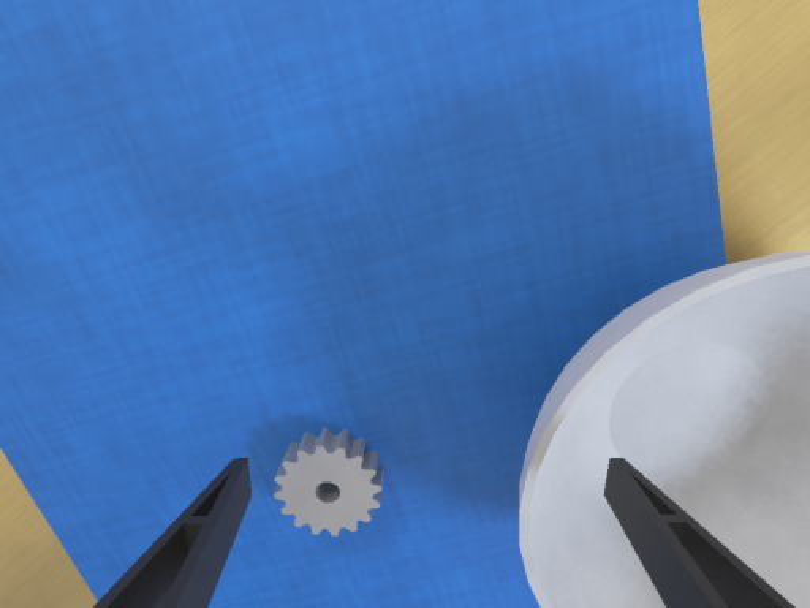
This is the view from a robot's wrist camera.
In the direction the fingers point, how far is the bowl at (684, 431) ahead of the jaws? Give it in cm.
I'd say 5.0 centimeters.
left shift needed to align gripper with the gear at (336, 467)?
yes
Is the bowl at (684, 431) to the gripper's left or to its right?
For the bowl at (684, 431), it's right.
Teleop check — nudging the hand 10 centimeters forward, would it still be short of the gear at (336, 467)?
no
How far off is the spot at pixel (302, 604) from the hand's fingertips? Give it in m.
0.141 meters away.
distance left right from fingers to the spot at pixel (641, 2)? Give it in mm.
69 millimeters right to line up with the spot at pixel (641, 2).
